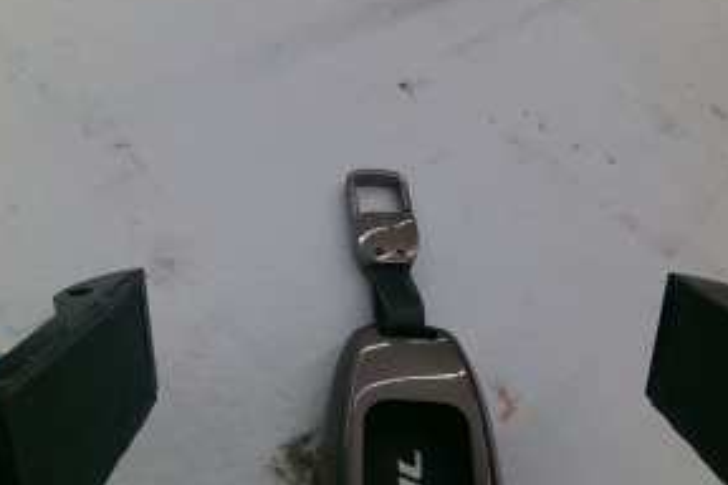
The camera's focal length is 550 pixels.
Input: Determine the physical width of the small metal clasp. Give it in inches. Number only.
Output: 0.8
